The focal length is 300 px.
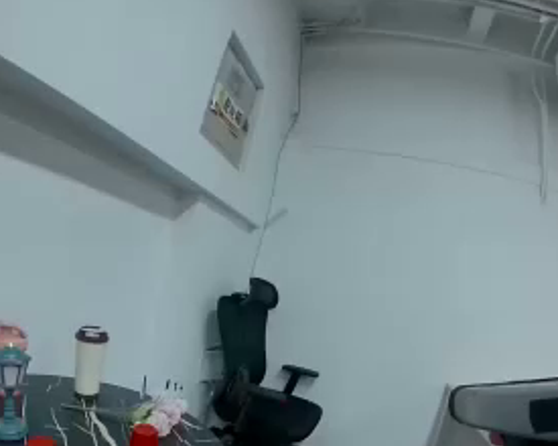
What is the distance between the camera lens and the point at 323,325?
1.813 meters

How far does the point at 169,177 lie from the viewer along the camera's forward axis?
129.1cm

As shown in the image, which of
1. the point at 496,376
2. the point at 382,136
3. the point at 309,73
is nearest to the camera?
the point at 496,376

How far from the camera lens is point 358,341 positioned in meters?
1.731

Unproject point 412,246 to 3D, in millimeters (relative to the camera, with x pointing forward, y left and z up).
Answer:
(1806, -823, -120)

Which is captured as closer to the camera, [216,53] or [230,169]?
[216,53]

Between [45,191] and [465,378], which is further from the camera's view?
[465,378]

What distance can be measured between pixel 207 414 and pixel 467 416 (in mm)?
1895

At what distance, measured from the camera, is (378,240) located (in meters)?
1.870

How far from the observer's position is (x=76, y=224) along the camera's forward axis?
0.929 meters

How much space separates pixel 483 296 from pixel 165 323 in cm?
180.1

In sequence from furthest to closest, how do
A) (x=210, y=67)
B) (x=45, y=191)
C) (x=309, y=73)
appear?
(x=309, y=73)
(x=210, y=67)
(x=45, y=191)

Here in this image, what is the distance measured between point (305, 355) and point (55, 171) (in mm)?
1622

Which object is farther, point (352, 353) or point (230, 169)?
point (352, 353)

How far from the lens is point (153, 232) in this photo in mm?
1304

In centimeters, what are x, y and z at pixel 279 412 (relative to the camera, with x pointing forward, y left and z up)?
(136.1, 0.4, -96.2)

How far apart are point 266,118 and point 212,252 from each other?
89.5 centimetres

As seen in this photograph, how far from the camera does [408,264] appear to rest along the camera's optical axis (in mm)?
1782

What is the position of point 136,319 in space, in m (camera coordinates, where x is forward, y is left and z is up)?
(1.225, 0.628, -0.398)

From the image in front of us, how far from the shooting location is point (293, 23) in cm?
208.6

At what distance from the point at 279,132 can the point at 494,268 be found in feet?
5.381

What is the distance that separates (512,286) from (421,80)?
1542mm

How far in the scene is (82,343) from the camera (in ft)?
2.189
